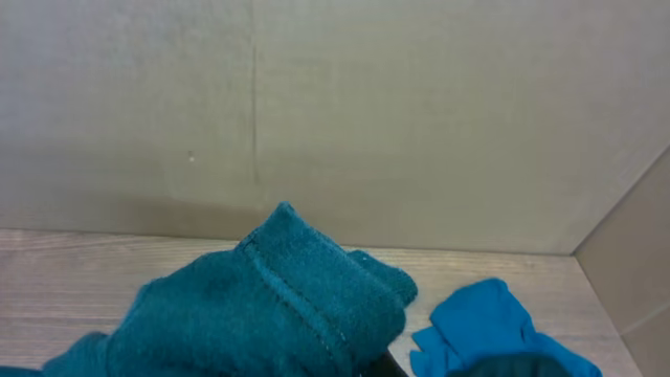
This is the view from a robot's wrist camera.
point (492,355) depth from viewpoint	0.523 meters.
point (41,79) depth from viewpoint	0.423 meters.
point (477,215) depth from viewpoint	0.636 meters.
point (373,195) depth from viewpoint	0.595 meters.
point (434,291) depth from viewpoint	0.631 meters.
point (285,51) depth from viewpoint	0.417 meters.
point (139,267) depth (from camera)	0.614 meters.
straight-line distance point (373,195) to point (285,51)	0.285 meters.
